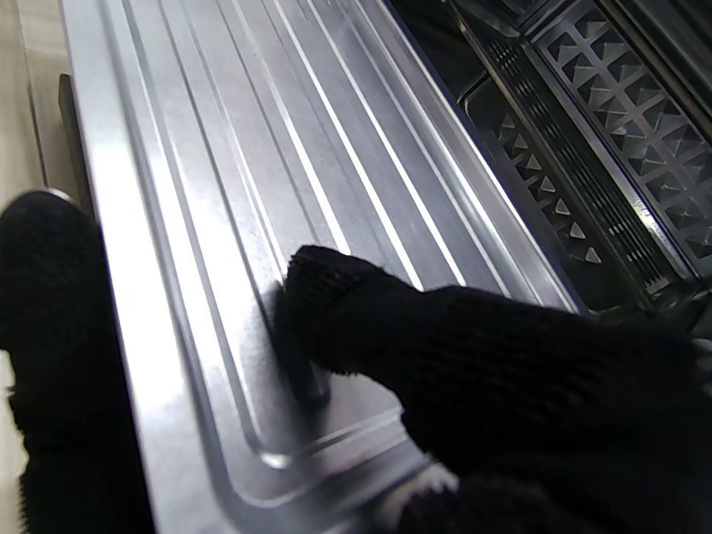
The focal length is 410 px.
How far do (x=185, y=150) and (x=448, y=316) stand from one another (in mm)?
92

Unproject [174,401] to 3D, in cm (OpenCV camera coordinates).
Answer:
(-3.8, 2.8, 8.3)

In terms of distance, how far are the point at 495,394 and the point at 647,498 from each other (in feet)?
0.067

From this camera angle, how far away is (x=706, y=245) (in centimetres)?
25.6

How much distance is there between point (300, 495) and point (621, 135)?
305 mm

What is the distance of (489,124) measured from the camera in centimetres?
33.9

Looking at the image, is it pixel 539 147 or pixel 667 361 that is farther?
pixel 539 147

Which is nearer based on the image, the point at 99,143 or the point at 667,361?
the point at 667,361

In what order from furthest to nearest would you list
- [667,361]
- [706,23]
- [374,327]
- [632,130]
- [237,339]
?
1. [632,130]
2. [706,23]
3. [237,339]
4. [374,327]
5. [667,361]

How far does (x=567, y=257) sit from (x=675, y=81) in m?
0.125

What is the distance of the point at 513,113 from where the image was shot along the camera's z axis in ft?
1.071

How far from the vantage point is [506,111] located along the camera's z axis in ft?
1.080

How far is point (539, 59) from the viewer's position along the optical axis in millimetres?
313

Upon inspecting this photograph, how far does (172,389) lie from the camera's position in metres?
0.084

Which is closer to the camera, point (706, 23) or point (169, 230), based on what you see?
point (169, 230)

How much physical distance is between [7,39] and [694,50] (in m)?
0.353

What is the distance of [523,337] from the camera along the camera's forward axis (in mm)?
63

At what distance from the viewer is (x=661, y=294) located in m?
0.272

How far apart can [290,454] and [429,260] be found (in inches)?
3.51

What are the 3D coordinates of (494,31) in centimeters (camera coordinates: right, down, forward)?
(10.0, -17.2, 29.9)

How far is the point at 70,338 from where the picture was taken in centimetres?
7.4

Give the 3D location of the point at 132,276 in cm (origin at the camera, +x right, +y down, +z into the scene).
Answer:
(-5.0, 0.2, 8.7)

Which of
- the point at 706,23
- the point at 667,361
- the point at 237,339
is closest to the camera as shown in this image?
the point at 667,361
